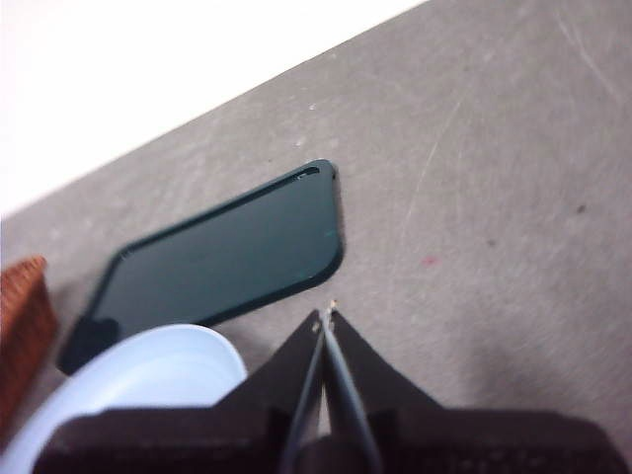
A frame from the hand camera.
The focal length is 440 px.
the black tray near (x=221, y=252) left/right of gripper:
Left.
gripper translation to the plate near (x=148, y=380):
Left 12.1 cm, then down 13.2 cm, then forward 14.7 cm.
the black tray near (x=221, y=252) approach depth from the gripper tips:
25.2 cm.
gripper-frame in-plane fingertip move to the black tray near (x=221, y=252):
Left 8.9 cm, then down 8.2 cm.
